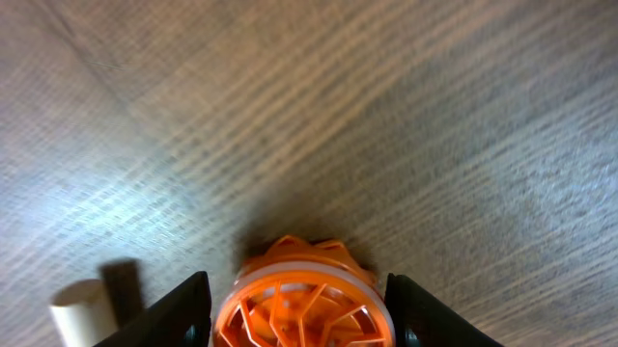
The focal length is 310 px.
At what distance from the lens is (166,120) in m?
0.099

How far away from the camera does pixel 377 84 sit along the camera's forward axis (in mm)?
92

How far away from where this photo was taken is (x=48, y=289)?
0.383ft

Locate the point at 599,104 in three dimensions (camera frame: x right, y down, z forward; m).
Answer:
(0.084, -0.020, 0.089)

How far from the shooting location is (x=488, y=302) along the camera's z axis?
0.105 meters

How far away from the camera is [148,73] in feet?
0.316

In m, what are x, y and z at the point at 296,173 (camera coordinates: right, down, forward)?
(-0.003, 0.000, 0.100)

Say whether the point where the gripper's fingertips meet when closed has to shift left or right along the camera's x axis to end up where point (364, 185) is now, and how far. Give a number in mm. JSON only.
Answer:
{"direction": "right", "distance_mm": 19}

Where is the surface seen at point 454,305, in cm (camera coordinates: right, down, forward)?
(5.1, 4.5, 10.6)

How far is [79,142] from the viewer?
103 mm

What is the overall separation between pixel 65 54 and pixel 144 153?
0.038 meters

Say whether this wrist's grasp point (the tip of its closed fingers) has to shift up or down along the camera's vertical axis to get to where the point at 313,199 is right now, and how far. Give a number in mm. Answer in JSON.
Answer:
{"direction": "up", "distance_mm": 26}

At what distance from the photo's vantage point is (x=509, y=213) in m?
0.098

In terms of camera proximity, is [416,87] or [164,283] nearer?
[416,87]

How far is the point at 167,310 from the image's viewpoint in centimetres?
6.7

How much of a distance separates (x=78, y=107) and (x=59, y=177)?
1.02 inches

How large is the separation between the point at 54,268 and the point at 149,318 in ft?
0.260

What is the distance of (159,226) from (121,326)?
0.046m

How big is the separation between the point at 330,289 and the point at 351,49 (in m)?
0.067

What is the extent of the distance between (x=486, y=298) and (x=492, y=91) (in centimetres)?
6.8

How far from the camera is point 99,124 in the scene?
10.1 cm

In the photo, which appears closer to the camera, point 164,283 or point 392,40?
point 392,40

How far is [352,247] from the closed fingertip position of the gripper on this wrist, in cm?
2.1

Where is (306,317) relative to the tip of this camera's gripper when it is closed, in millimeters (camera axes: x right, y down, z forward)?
(0, 4, -11)
